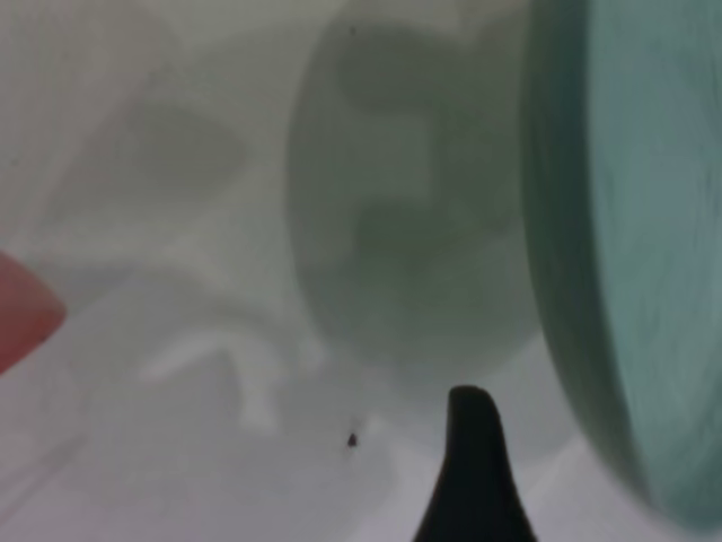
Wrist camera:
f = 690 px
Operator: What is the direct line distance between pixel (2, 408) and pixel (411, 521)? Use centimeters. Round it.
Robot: 15
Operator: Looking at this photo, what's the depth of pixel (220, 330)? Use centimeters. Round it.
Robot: 24
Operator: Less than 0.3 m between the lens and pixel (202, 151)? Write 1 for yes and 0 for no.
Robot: 1
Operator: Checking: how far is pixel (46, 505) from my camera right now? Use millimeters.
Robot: 211
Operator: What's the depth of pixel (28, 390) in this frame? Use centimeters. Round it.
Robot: 21
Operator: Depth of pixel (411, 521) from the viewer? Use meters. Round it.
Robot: 0.26
